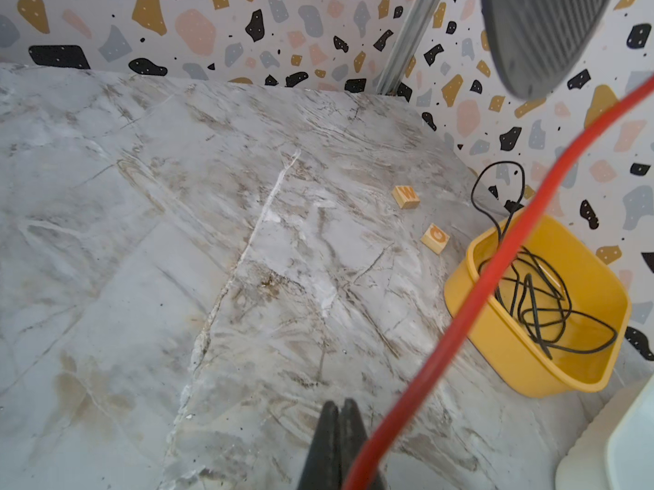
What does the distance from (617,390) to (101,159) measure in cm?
62.2

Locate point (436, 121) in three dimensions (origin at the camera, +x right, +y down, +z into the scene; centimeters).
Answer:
(23.1, -24.3, 64.1)

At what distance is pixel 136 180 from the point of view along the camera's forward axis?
0.313m

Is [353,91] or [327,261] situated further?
[353,91]

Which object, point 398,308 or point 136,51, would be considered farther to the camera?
point 136,51

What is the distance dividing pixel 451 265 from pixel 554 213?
9.86 inches

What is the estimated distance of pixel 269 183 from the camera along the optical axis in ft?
1.225

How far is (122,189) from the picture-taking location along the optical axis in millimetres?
302

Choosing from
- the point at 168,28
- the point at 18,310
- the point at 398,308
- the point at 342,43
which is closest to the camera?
the point at 18,310

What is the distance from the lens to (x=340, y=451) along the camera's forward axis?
73mm

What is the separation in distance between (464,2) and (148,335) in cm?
68.4

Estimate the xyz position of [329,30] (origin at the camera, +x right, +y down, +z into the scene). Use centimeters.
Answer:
(0.5, -36.8, 56.4)

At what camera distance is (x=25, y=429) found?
18.7 cm

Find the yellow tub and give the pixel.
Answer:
(585, 261)

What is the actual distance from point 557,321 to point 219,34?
2.026ft

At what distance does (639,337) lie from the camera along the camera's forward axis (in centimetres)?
44.2

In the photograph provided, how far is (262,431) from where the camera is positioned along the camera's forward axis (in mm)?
223

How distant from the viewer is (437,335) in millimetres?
324
